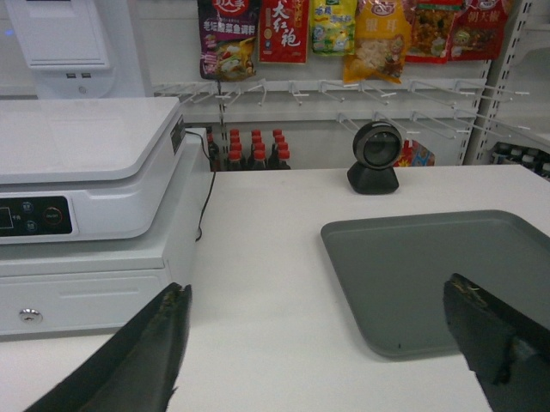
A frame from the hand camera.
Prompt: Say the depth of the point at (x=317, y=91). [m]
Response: ~1.115 meters

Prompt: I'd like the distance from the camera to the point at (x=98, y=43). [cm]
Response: ~53.2 centimeters

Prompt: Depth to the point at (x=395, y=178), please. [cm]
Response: ~68.3 centimeters

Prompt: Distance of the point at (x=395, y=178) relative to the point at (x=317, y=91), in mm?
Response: ~553 millimeters

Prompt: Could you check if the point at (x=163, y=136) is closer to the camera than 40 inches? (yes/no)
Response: yes

